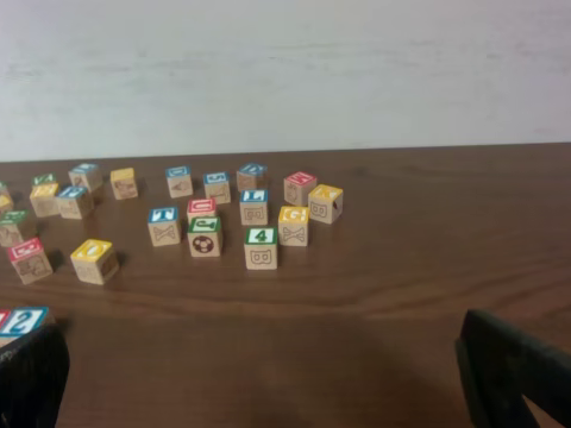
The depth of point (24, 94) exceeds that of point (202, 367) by 0.28 metres.
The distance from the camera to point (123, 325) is 0.32 metres.
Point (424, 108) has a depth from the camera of 0.59 metres.
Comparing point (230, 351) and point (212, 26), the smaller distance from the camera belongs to point (230, 351).
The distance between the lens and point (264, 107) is 0.59 metres.
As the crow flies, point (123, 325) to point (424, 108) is 0.50 metres.
